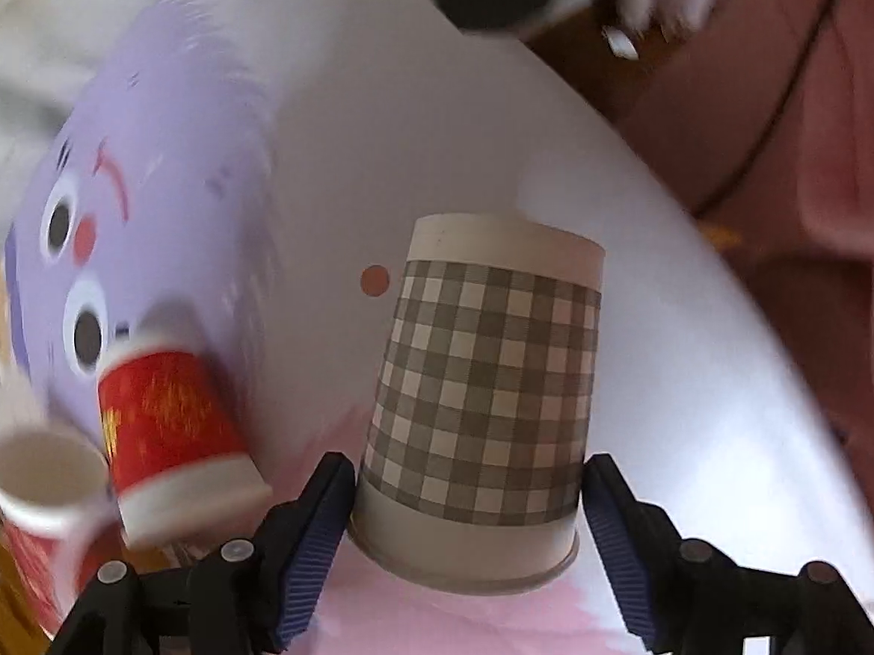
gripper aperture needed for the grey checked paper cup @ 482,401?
5.0cm
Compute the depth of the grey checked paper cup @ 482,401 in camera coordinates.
9.2cm
